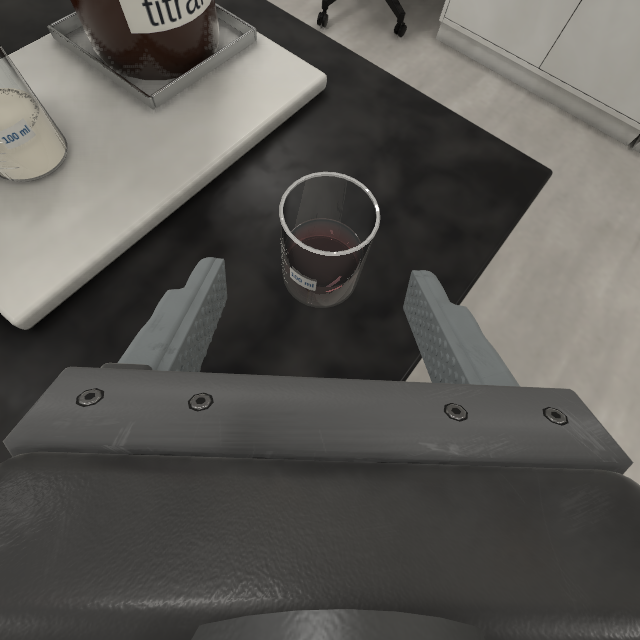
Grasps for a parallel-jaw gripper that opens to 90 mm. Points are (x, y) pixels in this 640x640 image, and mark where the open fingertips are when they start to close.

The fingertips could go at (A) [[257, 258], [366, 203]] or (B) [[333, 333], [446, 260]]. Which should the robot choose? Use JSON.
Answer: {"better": "A", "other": "misses"}

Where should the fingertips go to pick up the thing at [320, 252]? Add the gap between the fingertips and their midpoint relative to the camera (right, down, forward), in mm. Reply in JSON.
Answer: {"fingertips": [[262, 233], [387, 254]], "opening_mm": 75, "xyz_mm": [3, -45, 216]}

